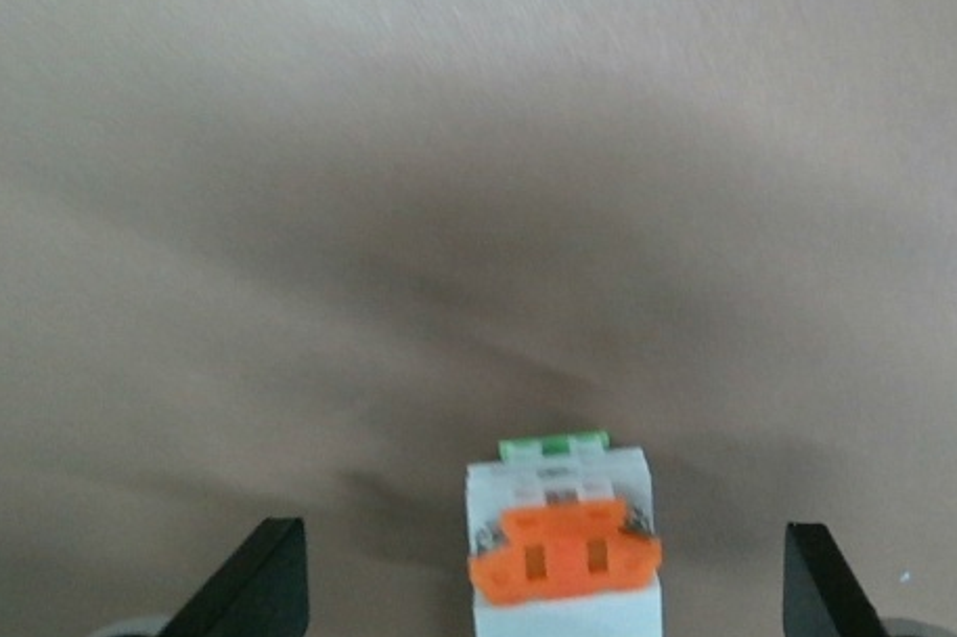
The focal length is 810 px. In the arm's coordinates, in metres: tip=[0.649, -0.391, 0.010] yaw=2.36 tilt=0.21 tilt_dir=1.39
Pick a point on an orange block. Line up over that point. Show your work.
Orange block: pixel (564, 556)
Going straight down, the gripper lands at: (548, 540)
Gap right in the picture ~ 0.003 m
Gap up in the picture ~ 0.004 m
Picture right, in the arm's axes = (cos(yaw), sin(yaw)) = (cos(2.36), sin(2.36)) = (-0.710, 0.704)
Picture up, in the arm's axes = (-sin(yaw), cos(yaw)) = (-0.704, -0.710)
Move = gap right * picture right + gap up * picture up = 0.003 * (-0.710, 0.704) + 0.004 * (-0.704, -0.710) = (-0.005, -0.001) m
New position = tip + move = (0.649, -0.391) + (-0.005, -0.001) = (0.644, -0.392) m
Length of the move = sqrt((-0.005)**2 + (-0.001)**2) = 0.005 m
Lined up already (within 0.02 m)? 0.005 < 0.02, so yes
